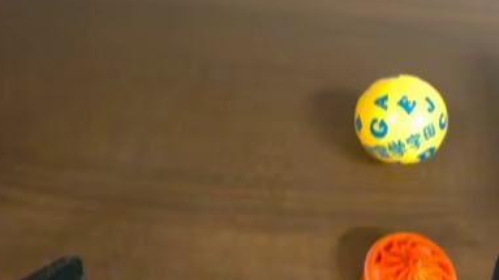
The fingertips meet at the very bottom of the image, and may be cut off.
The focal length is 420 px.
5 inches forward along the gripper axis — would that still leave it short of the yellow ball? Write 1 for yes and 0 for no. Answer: 1
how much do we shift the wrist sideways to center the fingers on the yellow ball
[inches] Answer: 2.8 inches to the right.
